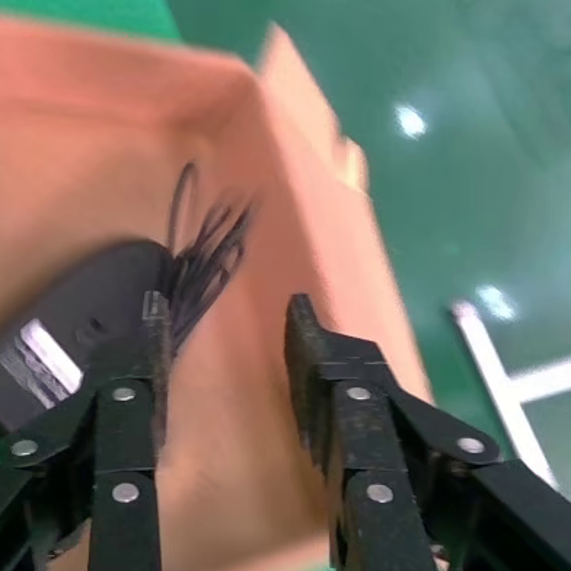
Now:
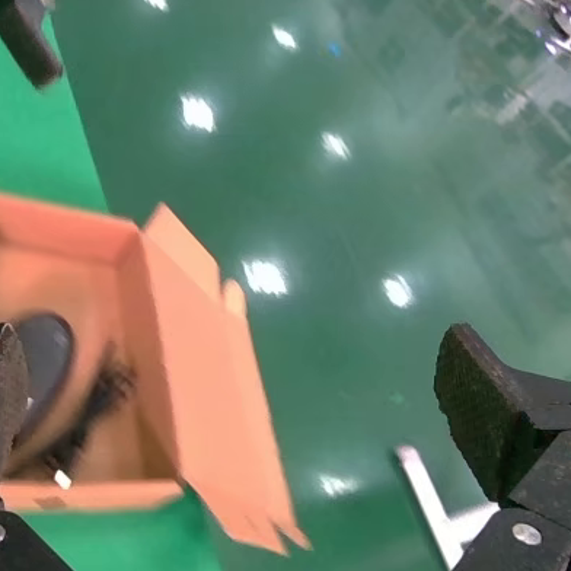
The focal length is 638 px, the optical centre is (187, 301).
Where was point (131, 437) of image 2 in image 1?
[265, 419]
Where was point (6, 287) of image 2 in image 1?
[37, 188]
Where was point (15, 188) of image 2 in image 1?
[28, 7]
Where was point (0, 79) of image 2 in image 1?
out of view
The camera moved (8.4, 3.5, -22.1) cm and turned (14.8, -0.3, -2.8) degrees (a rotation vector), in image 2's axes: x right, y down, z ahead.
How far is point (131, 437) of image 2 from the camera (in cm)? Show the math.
Match in image 1: (265, 419)
Lens distortion: small
With the camera's turn undone = (265, 419) rotated by (-14.8, 0.3, 2.8) degrees = (265, 607)
Parallax in y = 607 - 437 = 170 px
Pixels from centre = 607 - 301 = 306 px
Depth = (focal length * move down - pixels from centre * move ahead) / parallax = (638 * 3.5 - 306 * (-22.1)) / 170 = (2233 - (-6762.6)) / 170 = 8995.6 / 170 = 52.9 cm
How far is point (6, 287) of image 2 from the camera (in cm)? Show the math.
Match in image 1: (37, 188)
Lens distortion: small
With the camera's turn undone = (37, 188) rotated by (-14.8, 0.3, 2.8) degrees = (44, 347)
Parallax in y = 347 - 287 = 60 px
Pixels from centre = 347 - 301 = 46 px
Depth = (focal length * move down - pixels from centre * move ahead) / parallax = (638 * 3.5 - 46 * (-22.1)) / 60 = (2233 - (-1016.6)) / 60 = 3249.6 / 60 = 54.2 cm
